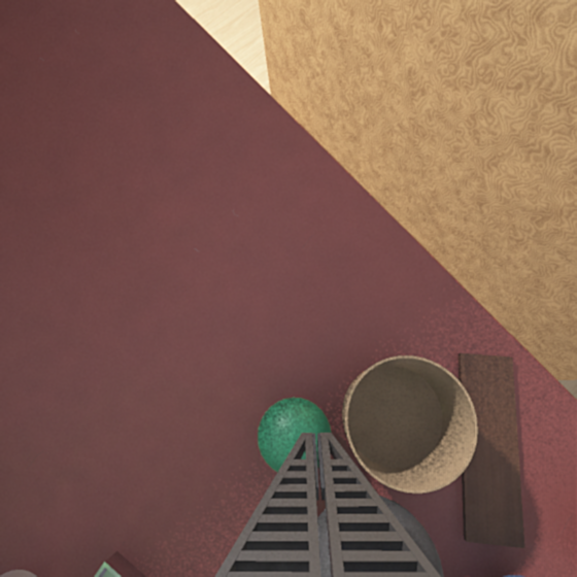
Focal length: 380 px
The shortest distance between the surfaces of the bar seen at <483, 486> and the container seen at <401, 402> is 0.010 m.
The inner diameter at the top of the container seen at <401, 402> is 0.065 m.
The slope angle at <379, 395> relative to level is 0°.
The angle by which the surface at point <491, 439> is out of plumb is 90°.
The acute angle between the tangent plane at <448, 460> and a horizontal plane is 87°.
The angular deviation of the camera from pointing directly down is 15°.
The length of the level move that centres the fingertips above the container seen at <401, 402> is 0.050 m.
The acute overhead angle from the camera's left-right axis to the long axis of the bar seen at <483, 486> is 85°.
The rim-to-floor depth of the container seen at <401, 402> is 0.042 m.
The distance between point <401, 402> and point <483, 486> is 0.065 m.
